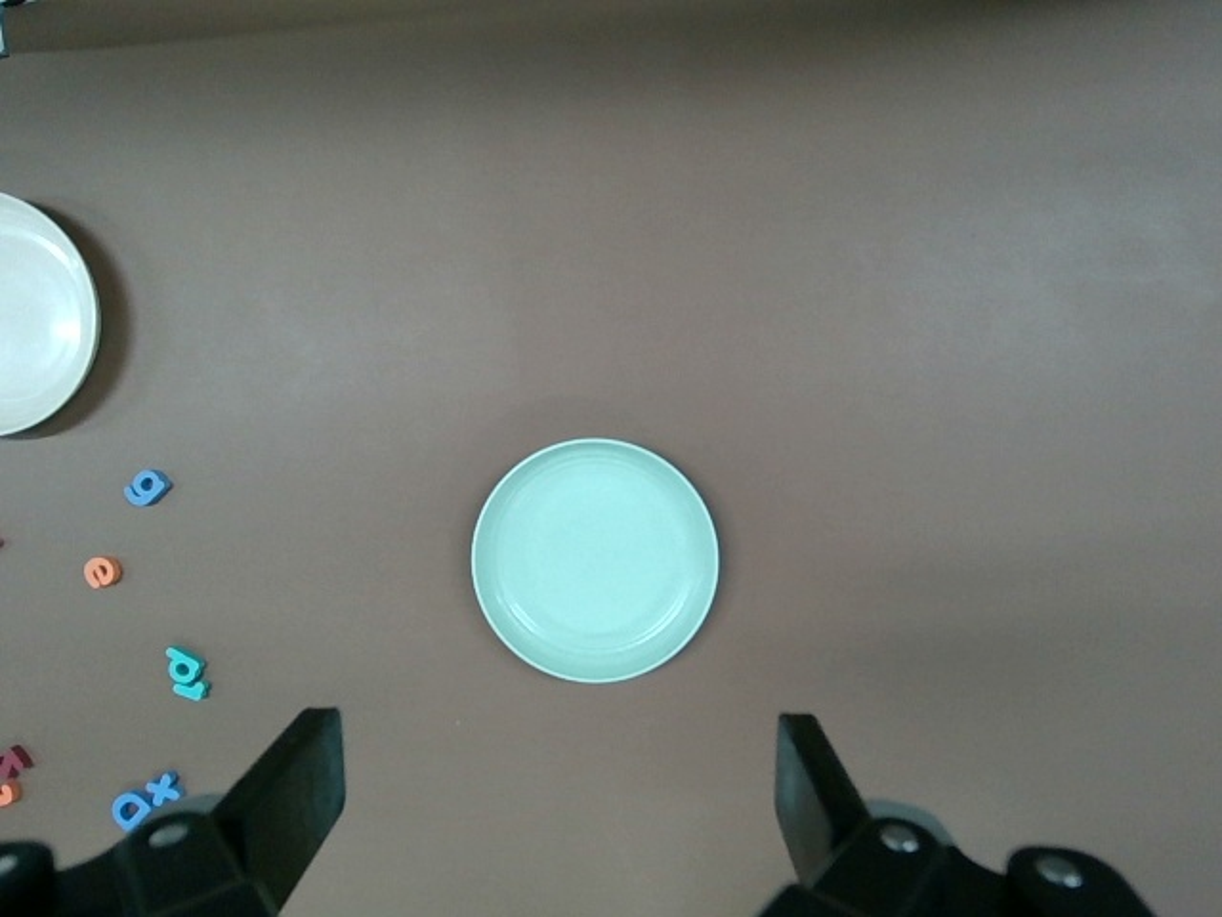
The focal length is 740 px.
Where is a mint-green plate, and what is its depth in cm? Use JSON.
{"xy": [596, 539], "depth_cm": 61.2}
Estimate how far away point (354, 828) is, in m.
0.640
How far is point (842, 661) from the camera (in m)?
0.617
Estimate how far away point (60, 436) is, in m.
0.623
